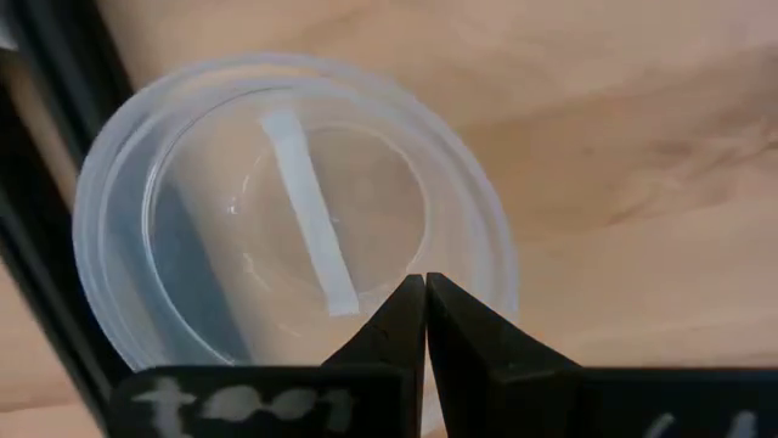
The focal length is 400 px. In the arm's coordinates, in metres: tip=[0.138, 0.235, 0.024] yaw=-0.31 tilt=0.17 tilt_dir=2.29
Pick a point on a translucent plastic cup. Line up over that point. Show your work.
Translucent plastic cup: at (282, 187)
Going straight down, the gripper lands at: (434, 245)
Error right in the picture ≈ -0.059 m
Error up in the picture ≈ 0.021 m
Picture right, in the arm's axes = (cos(yaw), sin(yaw)) = (cos(-0.31), sin(-0.31)) = (0.952, -0.305)
Picture up, in the arm's axes = (-sin(yaw), cos(yaw)) = (0.305, 0.952)
Move = error right × picture right + error up × picture up = -0.059 × (0.952, -0.305) + 0.021 × (0.305, 0.952) = (-0.050, 0.038) m
Target = tip + move = (0.138, 0.235) + (-0.050, 0.038) = (0.088, 0.273) m
Distance to move = √((-0.050)² + 0.038²) = 0.063 m
Lined up already (within 0.02 m)? 0.063 ≥ 0.02, so no
